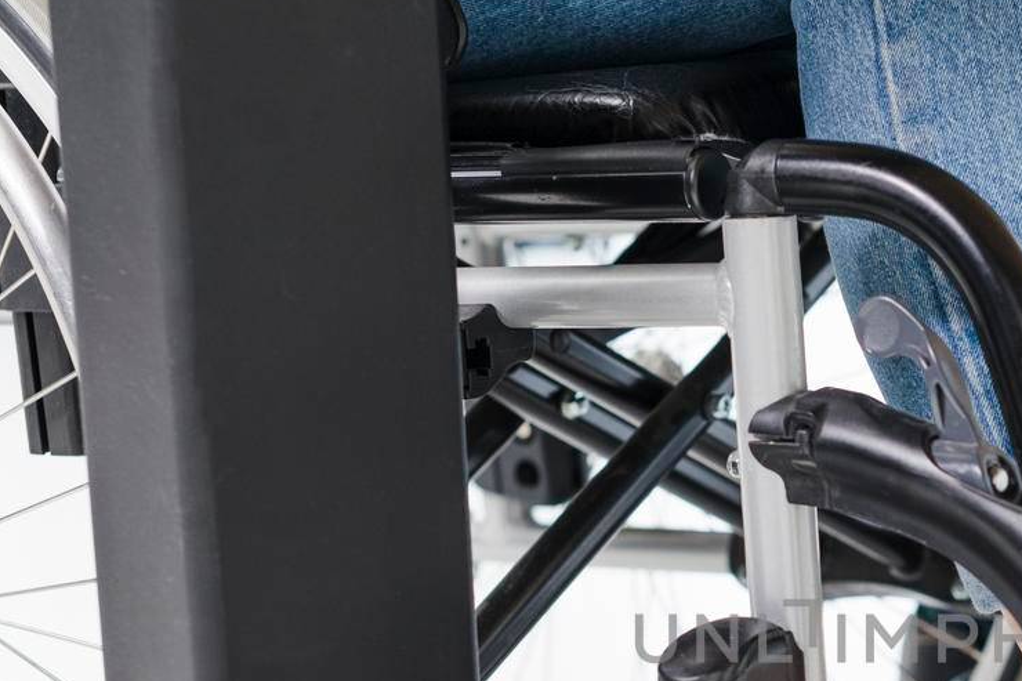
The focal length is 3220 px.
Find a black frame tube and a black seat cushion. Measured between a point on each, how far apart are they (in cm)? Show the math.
Black frame tube: pixel (590, 520), depth ≈ 131.2 cm
Black seat cushion: pixel (634, 102), depth ≈ 116.9 cm
Offset in the image plane ≈ 15.0 cm
Depth offset = 131.2 - 116.9 = 14.3 cm
Distance = √(offset in the image plane² + depth offset²) = √(15.0² + 14.3²) = 20.7 cm
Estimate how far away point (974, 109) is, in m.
1.112
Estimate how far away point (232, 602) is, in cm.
101.3
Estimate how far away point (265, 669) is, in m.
1.023
